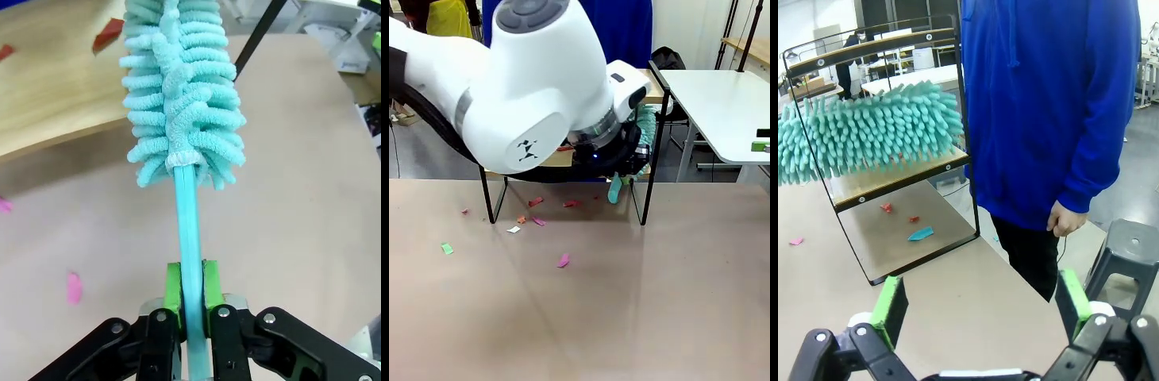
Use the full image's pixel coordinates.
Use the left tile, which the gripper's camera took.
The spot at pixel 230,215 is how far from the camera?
41.9 cm
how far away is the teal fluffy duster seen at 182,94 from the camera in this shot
12.5 cm
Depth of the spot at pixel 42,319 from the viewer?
32.3 cm
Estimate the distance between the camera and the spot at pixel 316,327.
41.5 cm
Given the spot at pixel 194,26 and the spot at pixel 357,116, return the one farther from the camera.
the spot at pixel 357,116
